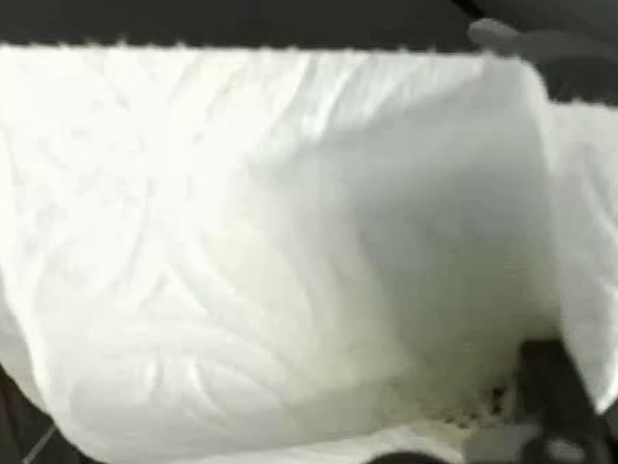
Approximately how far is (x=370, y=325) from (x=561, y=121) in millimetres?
44

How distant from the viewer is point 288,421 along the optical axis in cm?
17.2

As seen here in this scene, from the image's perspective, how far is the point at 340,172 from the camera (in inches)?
6.25

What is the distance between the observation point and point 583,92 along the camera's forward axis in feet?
1.16

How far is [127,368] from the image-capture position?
0.17 metres

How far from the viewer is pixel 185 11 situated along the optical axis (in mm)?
480

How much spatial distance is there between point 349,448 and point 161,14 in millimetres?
346

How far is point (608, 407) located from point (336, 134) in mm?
58

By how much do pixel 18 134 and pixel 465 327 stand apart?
0.08 metres

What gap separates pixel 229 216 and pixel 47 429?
466 mm

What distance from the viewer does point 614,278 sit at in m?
0.15

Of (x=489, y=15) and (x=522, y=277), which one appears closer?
(x=522, y=277)

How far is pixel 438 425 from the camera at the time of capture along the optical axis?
0.555 ft

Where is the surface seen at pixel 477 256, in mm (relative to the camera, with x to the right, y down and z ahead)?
(27, 4, 159)

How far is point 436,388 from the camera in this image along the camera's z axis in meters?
0.17

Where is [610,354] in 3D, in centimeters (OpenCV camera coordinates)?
(4.6, 1.9, 15.3)

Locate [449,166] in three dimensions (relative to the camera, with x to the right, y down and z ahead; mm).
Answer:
(22, -10, 156)

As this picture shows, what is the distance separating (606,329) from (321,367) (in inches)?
1.82

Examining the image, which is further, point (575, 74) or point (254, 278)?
point (575, 74)

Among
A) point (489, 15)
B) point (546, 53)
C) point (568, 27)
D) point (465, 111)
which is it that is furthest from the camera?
point (489, 15)

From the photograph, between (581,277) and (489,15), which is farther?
(489,15)

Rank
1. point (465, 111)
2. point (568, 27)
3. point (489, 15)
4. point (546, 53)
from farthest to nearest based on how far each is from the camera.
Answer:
point (489, 15), point (568, 27), point (546, 53), point (465, 111)

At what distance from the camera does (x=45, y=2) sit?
1.709 ft
